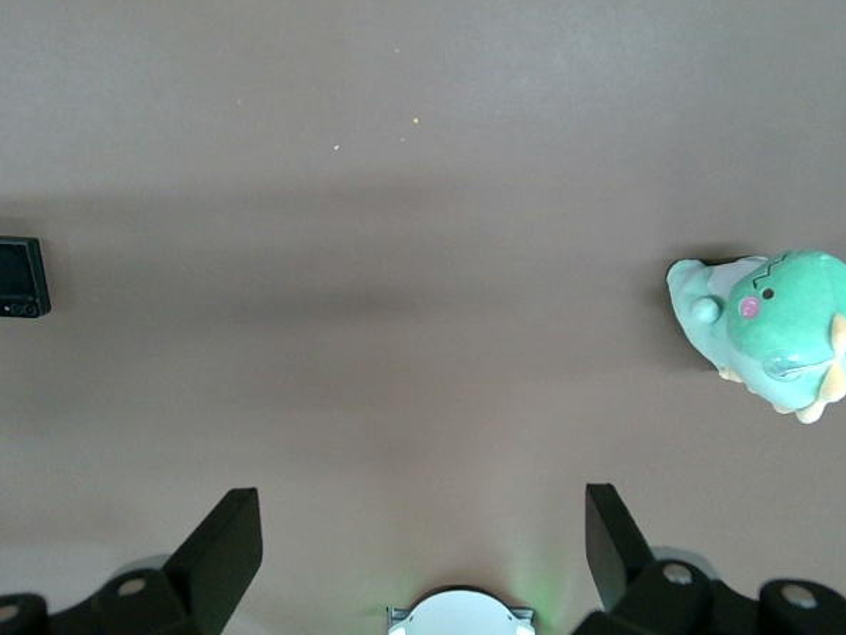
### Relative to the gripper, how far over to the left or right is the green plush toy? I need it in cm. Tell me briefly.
For the green plush toy: 25 centimeters right.

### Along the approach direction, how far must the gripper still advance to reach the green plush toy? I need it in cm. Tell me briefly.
Close to 23 centimeters.

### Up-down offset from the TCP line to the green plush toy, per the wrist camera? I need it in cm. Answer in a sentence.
Moving 1 centimeter up aligns it.

